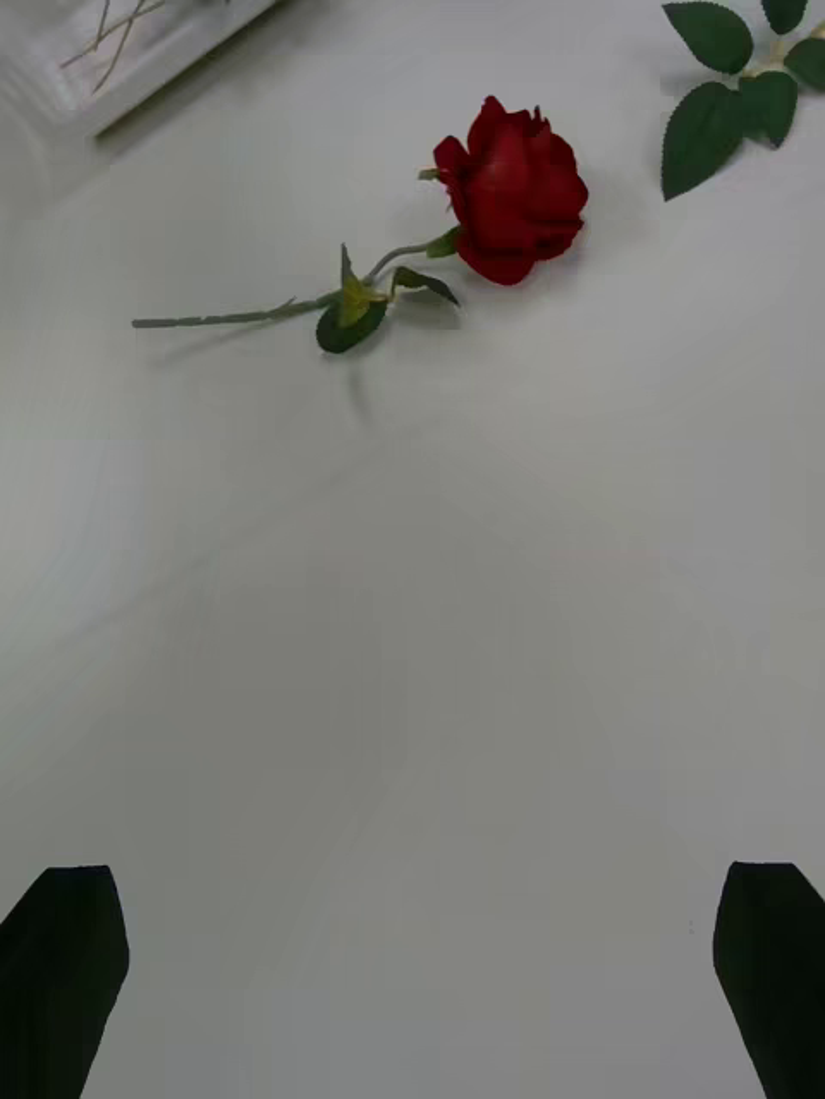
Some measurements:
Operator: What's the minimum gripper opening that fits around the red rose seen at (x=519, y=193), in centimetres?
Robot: My estimate is 8 cm.
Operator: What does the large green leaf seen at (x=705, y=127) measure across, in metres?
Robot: It's about 0.04 m across.
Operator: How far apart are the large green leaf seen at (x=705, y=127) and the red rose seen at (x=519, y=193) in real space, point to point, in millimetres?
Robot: About 126 mm, straight-line.
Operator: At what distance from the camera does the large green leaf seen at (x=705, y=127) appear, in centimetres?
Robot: Roughly 39 cm from the viewpoint.
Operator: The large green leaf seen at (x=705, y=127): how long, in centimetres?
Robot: Approximately 6 cm.
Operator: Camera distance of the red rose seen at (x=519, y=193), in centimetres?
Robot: Approximately 36 cm.
